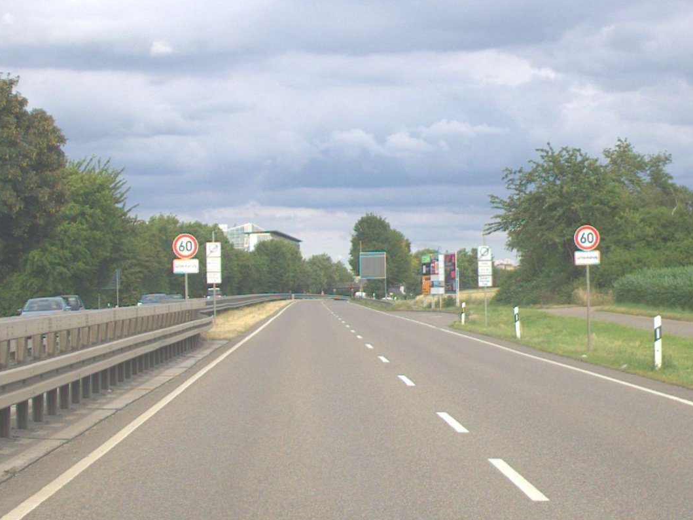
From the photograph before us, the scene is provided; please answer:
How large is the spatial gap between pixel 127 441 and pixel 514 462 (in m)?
4.21

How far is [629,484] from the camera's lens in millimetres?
17151

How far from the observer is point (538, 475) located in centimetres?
1792

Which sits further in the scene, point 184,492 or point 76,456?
point 76,456

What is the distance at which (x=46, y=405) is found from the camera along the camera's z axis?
23.5 m

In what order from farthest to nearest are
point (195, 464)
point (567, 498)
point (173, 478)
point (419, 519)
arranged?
point (195, 464), point (173, 478), point (567, 498), point (419, 519)

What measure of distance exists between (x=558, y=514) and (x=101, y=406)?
43.4 feet

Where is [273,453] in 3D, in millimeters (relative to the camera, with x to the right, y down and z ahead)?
(-647, 1711, 19952)

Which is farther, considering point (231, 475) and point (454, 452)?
point (454, 452)

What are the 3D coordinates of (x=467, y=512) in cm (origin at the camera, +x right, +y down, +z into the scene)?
(81, 168, 1498)

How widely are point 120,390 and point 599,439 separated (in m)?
10.3

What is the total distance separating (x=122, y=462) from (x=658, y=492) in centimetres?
479

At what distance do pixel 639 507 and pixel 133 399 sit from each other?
563 inches

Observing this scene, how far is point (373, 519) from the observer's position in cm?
1449

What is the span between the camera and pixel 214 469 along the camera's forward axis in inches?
719

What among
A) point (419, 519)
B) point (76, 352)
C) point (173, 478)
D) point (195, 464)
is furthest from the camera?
point (76, 352)

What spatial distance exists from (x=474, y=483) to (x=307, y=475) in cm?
141

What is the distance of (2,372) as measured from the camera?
64.7ft

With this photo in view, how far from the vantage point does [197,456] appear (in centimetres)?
1965

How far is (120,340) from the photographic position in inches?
1180

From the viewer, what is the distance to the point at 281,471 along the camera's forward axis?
1808cm

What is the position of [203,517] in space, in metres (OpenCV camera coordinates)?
(-0.93, 1.65, 14.49)

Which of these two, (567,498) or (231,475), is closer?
(567,498)
